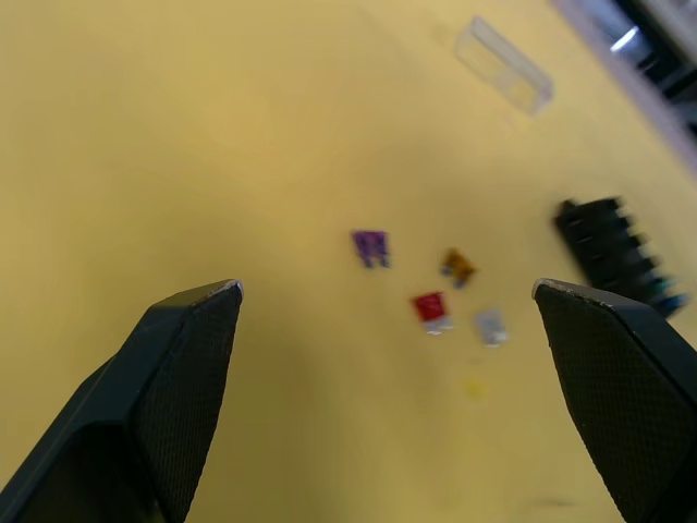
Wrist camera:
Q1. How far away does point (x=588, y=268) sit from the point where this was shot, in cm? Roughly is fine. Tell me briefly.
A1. The camera is 29 cm from point (x=588, y=268).

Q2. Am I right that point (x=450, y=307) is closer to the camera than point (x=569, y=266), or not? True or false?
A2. true

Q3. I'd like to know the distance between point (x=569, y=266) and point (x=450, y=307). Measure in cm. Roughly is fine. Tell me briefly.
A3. 14 cm

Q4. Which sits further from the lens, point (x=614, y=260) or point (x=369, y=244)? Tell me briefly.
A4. Point (x=614, y=260) is more distant.

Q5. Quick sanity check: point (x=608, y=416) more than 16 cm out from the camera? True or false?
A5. false

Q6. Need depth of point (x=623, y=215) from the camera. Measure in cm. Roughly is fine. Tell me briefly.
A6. Point (x=623, y=215) sits about 31 cm away.

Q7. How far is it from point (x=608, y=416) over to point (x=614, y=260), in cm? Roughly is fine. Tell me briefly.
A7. I'd say 26 cm.

